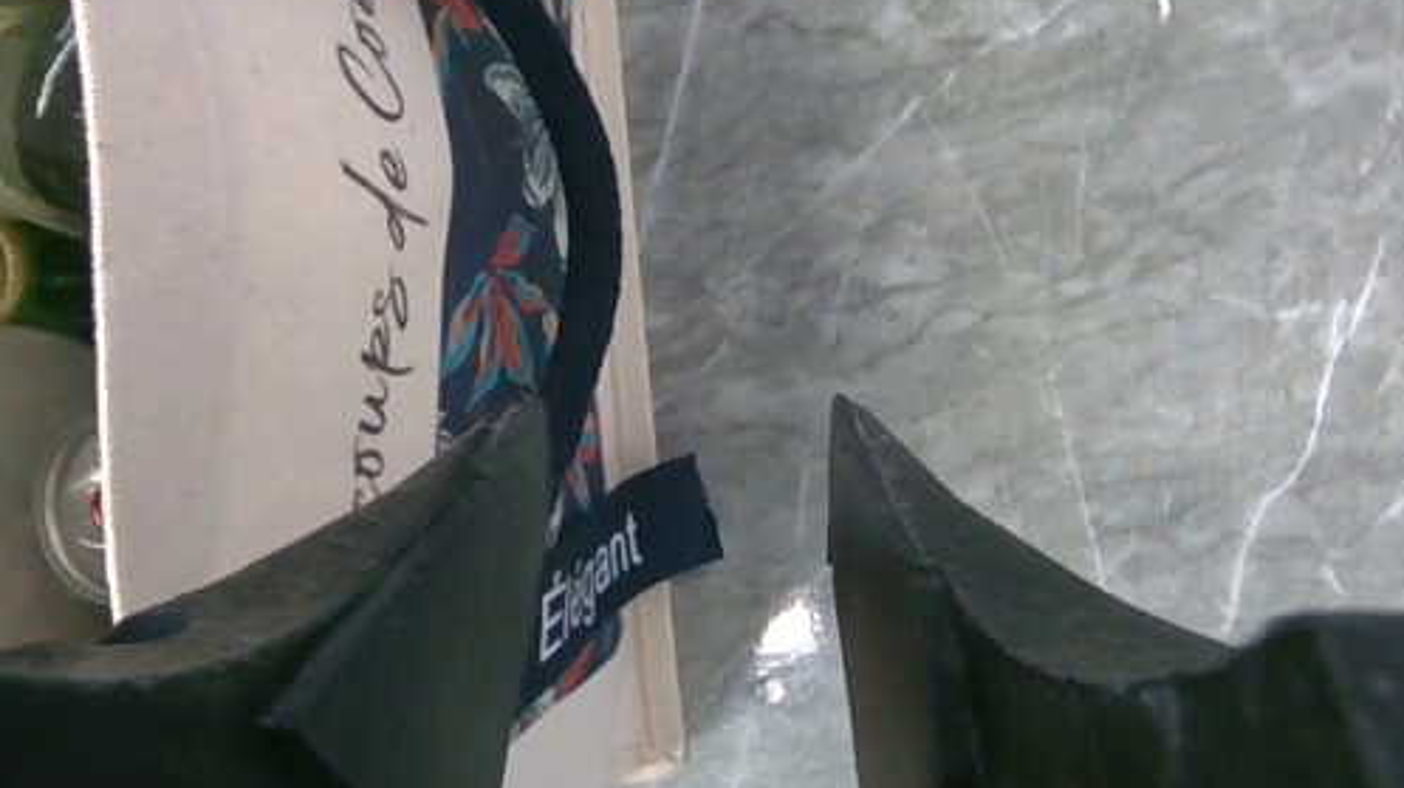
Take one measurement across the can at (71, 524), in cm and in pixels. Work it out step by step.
True span ~ 4.3 cm
Edge pixels: (65, 435), (76, 595)
Span in the image = sqrt((76 - 65)**2 + (595 - 435)**2) = 160 px
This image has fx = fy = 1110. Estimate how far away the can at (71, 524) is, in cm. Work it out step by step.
Distance = focal length * true span / span in the image = 1110 * 4.3 / 160 = 29.8 cm
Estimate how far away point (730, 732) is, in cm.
38.7
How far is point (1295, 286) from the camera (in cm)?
34.8
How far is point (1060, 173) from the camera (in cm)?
36.6
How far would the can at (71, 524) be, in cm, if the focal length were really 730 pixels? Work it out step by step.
Distance = focal length * true span / span in the image = 730 * 4.3 / 160 = 19.6 cm
